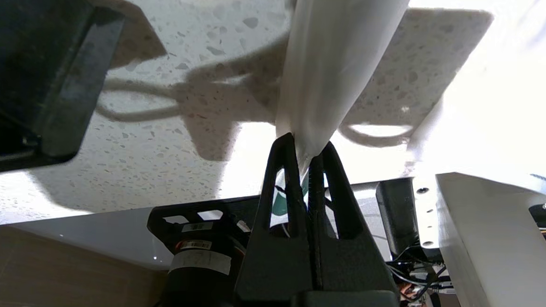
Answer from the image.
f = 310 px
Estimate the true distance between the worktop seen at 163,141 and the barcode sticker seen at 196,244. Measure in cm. 22.4 centimeters
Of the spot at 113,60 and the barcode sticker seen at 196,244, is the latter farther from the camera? yes
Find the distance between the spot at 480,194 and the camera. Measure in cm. 22.3 centimeters
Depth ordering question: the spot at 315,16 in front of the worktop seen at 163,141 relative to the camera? yes
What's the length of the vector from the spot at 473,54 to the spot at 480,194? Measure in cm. 16.7 centimeters
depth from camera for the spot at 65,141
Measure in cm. 6.0 centimeters
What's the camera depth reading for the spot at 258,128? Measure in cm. 13.5 centimeters
